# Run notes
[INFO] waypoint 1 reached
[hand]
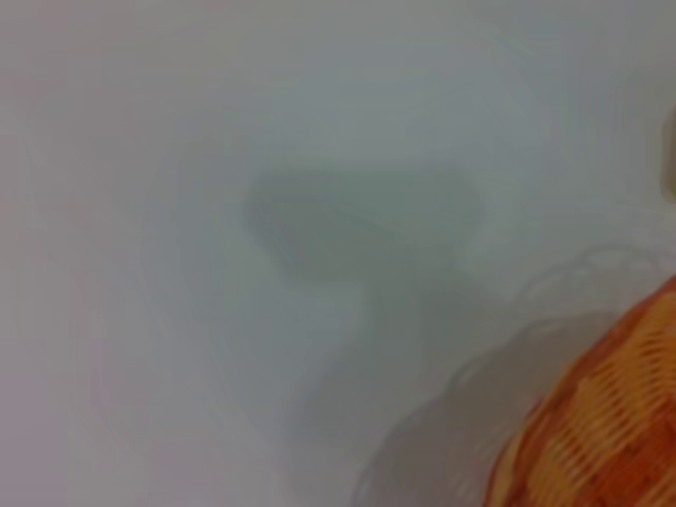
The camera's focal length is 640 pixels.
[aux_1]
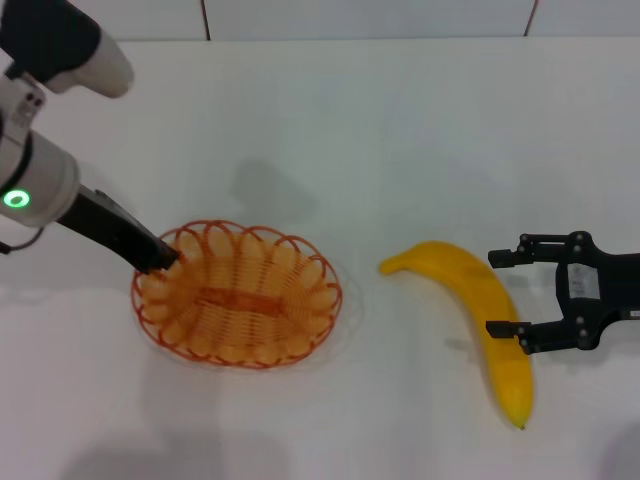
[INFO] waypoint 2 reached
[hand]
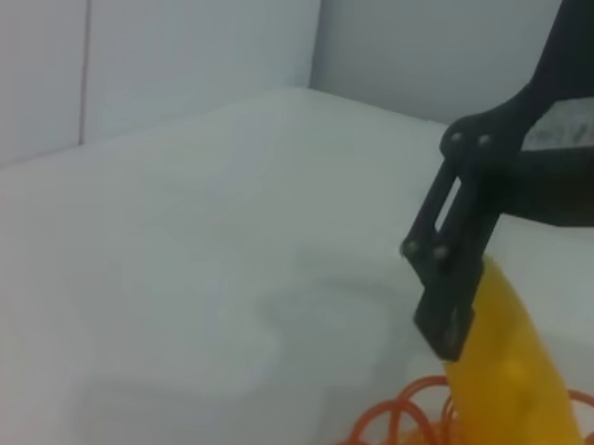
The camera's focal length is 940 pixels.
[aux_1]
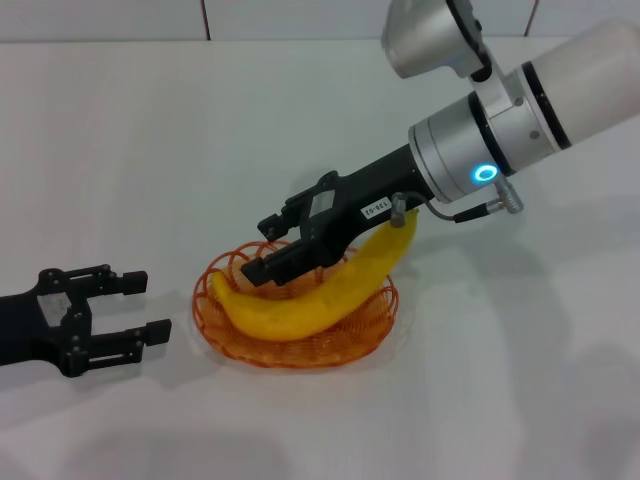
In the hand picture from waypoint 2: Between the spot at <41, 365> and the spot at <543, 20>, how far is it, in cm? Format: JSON {"estimate_cm": 60.0}
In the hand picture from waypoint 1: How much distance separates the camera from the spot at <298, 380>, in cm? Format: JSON {"estimate_cm": 26.2}
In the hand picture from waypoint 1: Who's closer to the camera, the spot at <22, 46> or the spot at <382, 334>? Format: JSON {"estimate": "spot at <382, 334>"}
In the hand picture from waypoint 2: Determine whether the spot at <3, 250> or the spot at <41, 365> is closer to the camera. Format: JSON {"estimate": "spot at <41, 365>"}
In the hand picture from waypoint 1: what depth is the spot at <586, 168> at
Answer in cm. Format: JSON {"estimate_cm": 31.5}
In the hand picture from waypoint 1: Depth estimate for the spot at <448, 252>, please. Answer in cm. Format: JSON {"estimate_cm": 29.1}
